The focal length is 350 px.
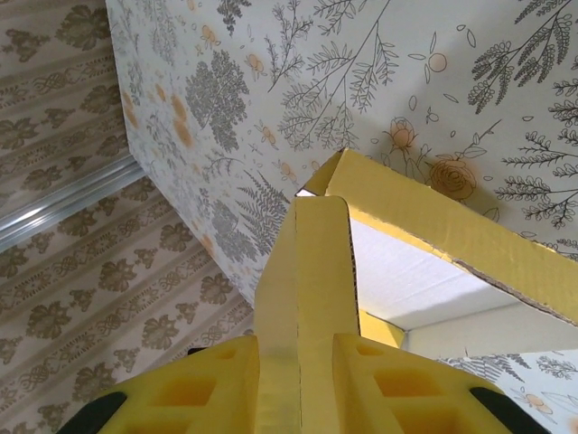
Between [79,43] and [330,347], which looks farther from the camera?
[79,43]

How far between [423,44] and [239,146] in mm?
226

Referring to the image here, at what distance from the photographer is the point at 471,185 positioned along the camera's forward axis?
195 mm

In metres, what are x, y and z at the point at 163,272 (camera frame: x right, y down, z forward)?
(-0.263, 0.115, 0.725)

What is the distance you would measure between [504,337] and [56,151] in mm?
677

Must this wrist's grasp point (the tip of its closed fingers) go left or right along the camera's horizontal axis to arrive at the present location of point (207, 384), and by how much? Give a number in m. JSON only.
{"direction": "left", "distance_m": 0.018}

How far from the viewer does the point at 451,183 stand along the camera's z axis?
20.4 centimetres

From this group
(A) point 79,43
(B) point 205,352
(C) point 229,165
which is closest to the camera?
(B) point 205,352

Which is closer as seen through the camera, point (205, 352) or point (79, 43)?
point (205, 352)

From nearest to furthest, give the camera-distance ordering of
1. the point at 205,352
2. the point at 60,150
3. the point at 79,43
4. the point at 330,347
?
1. the point at 205,352
2. the point at 330,347
3. the point at 79,43
4. the point at 60,150

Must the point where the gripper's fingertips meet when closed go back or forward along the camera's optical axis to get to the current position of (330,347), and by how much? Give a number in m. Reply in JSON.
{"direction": "forward", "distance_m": 0.018}

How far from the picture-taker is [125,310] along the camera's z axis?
679 mm

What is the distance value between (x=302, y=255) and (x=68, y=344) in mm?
683

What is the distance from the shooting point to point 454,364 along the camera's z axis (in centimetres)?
29.8

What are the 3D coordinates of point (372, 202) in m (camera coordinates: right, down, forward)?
(0.034, -0.006, 0.147)

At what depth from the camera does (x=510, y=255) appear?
0.145 meters

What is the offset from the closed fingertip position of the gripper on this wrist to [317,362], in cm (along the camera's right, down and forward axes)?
(0.7, 0.9, 1.5)

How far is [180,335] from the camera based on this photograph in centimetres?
69.3

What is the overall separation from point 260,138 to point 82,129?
42.5 centimetres

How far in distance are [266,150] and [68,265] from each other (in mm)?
556

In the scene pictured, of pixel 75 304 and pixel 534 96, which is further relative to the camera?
pixel 75 304

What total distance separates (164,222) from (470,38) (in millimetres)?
708

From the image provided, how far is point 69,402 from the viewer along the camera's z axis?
1.973 feet

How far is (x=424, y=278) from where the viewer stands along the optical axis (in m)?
0.225

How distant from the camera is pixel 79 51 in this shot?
1.515 ft

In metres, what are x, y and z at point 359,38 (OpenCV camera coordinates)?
(0.038, -0.099, 0.195)

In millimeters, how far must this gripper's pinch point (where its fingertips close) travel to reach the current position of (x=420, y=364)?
34
